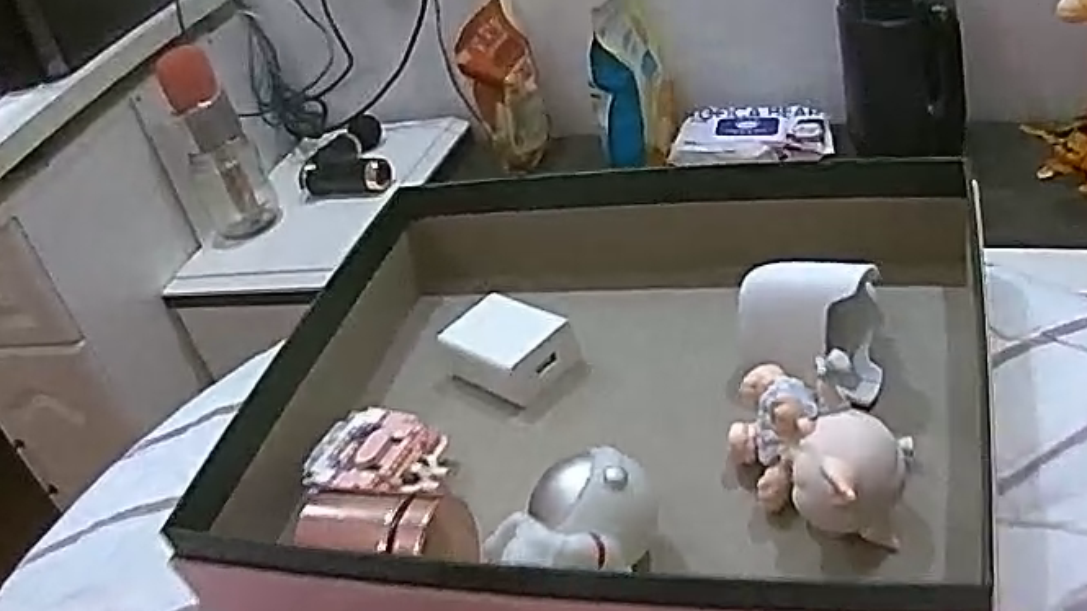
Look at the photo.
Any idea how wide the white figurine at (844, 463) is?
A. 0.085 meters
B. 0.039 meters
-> B
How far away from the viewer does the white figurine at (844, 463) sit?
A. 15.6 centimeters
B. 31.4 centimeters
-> B
